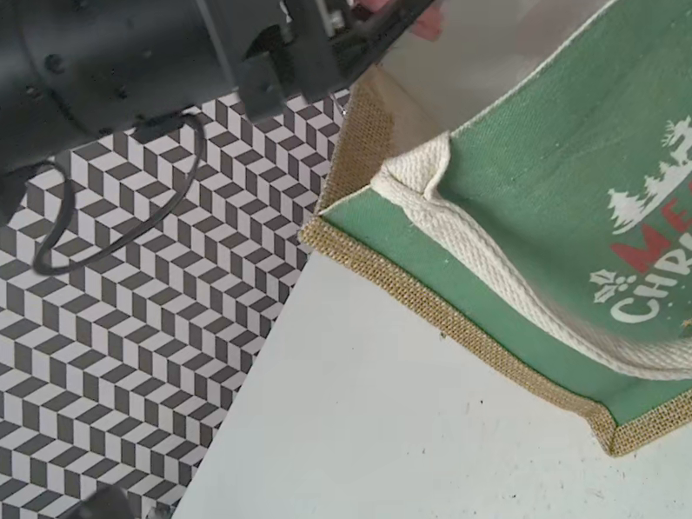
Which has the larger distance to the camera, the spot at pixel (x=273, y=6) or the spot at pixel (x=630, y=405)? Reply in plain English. Between the spot at pixel (x=630, y=405) and the spot at pixel (x=273, y=6), the one that lies farther from the camera is the spot at pixel (x=630, y=405).
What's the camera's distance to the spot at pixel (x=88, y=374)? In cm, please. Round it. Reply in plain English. The spot at pixel (x=88, y=374) sits 76 centimetres from the camera.
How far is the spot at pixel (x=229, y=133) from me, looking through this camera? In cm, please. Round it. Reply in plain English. The z-distance from the camera to the spot at pixel (x=229, y=133) is 79 centimetres.
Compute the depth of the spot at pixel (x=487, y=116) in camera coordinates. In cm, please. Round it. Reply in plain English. Relative to the camera, the spot at pixel (x=487, y=116) sits at a depth of 18 centimetres.
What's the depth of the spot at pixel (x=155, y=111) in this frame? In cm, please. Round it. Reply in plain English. Relative to the camera, the spot at pixel (x=155, y=111) sits at a depth of 20 centimetres.
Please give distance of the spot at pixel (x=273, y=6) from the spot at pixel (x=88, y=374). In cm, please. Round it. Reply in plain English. The 3D distance between the spot at pixel (x=273, y=6) and the spot at pixel (x=88, y=374) comes to 68 centimetres.
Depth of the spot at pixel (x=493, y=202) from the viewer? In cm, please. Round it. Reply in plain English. Relative to the camera, the spot at pixel (x=493, y=202) sits at a depth of 20 centimetres.
